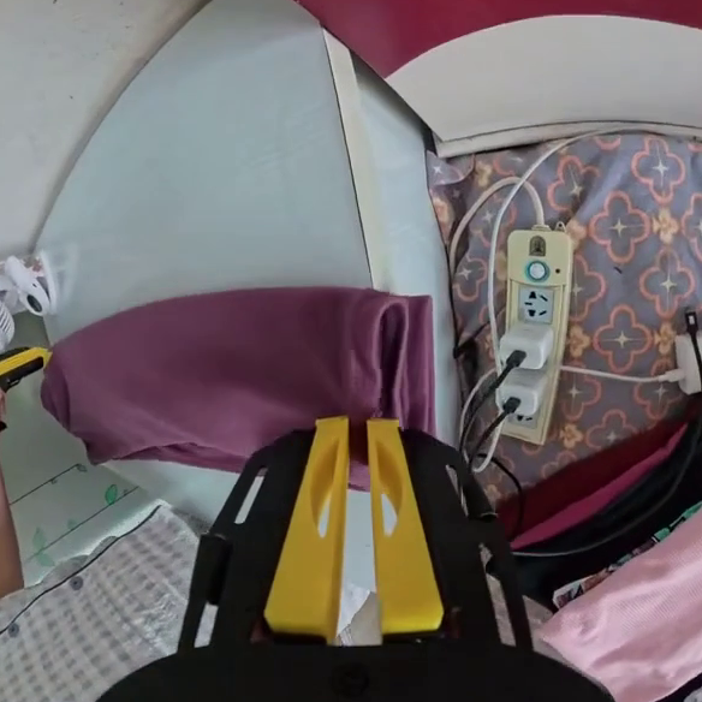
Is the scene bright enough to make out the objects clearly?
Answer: Yes, the scene is well lit and most objects are easy to make out.
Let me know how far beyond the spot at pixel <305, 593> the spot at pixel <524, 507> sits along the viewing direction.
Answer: 12.3 inches.
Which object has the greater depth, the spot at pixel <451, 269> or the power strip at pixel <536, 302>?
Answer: The spot at pixel <451, 269>.
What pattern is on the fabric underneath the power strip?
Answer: It has orange four-petal outlines and small flower shapes on a greyish background.
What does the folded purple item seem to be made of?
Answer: Soft fabric
